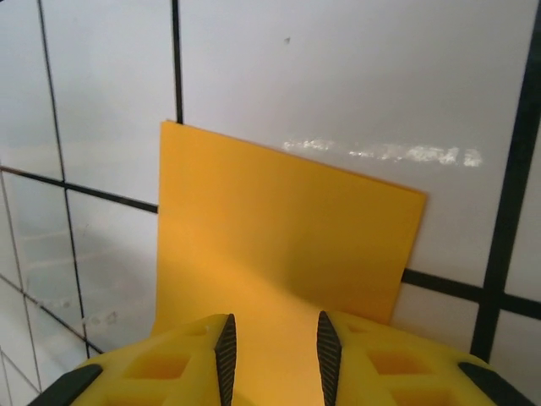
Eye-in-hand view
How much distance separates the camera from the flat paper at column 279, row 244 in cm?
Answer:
10.3
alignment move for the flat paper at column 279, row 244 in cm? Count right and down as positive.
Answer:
[0.1, -1.6]
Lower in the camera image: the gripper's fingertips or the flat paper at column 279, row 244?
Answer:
the gripper's fingertips
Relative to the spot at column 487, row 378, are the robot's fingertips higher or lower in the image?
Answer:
higher
